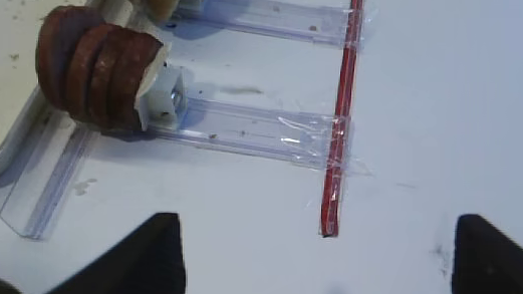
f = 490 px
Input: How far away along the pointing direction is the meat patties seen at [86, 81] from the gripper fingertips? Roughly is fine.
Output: 7 in
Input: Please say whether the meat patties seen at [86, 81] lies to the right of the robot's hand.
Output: no
